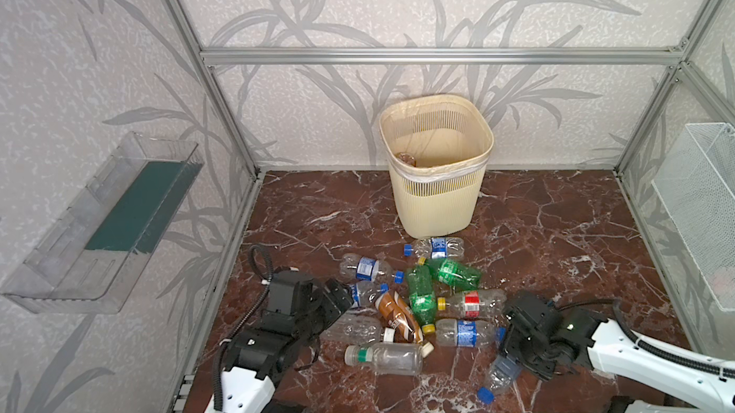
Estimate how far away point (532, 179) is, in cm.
122.1
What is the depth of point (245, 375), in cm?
51.0
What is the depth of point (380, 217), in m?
1.125
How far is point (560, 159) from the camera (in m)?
1.278
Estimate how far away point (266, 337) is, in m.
0.551
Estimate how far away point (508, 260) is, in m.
1.029
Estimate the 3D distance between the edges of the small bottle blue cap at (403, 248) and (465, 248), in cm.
16.5
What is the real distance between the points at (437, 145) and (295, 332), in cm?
65.8
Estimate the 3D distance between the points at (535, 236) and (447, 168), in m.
0.399
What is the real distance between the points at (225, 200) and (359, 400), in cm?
69.3
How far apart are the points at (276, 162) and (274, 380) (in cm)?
86.9
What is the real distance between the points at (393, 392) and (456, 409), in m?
0.136
